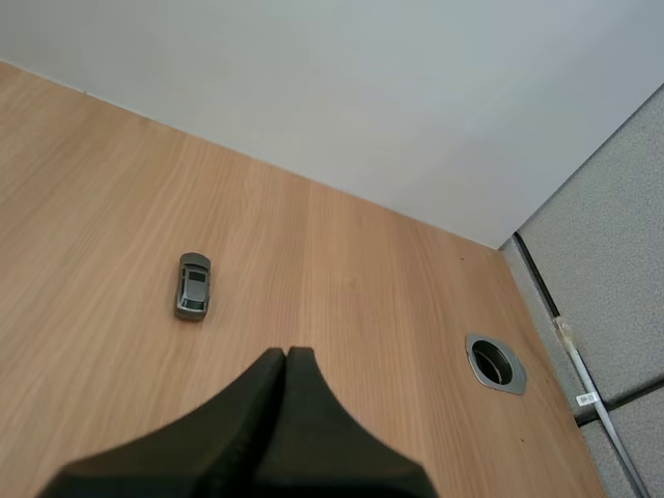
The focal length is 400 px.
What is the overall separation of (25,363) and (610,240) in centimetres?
59.0

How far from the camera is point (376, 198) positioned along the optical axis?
0.57m

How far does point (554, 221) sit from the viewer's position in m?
0.57

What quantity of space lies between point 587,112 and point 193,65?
47.2 centimetres

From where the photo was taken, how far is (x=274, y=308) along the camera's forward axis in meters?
0.38

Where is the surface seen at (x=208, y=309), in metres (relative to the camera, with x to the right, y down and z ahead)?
(-0.105, 0.047, 0.332)

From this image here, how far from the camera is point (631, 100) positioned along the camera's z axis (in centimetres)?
48.1

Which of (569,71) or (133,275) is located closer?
(133,275)

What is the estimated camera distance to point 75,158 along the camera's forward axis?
0.39 metres

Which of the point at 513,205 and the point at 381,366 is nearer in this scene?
the point at 381,366

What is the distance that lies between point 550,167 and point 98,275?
0.55 m

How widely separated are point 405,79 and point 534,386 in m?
0.39

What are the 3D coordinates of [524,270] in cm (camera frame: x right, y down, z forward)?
(28.3, 2.5, 59.6)

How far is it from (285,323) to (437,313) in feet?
0.65

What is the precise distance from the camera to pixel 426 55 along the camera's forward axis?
0.44m

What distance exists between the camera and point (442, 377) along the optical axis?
41.3cm

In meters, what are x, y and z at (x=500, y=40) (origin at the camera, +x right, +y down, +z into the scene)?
(0.179, -0.229, 0.430)

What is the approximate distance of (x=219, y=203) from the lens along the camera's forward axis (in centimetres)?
43.9

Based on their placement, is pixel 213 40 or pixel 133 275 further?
pixel 213 40

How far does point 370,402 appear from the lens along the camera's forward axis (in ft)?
1.17

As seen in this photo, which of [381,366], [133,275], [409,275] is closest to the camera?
[133,275]

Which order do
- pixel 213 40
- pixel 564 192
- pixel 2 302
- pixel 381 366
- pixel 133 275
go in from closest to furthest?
pixel 2 302
pixel 133 275
pixel 381 366
pixel 213 40
pixel 564 192

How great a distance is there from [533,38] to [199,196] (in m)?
0.40
